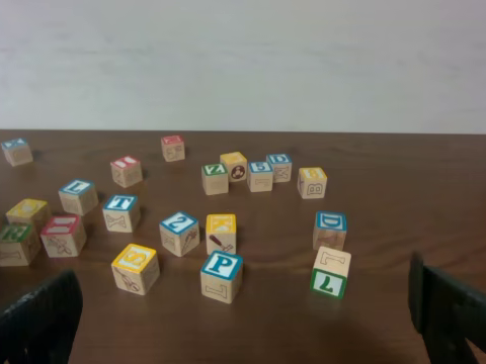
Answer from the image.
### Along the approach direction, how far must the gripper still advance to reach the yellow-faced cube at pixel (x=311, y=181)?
Approximately 31.7 centimeters.

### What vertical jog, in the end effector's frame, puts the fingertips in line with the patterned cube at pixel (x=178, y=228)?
Down 11.1 centimeters.

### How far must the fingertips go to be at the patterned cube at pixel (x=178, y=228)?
Approximately 24.7 centimeters.

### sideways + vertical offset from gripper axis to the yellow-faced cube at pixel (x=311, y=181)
Right 8.8 centimeters, then down 10.7 centimeters.

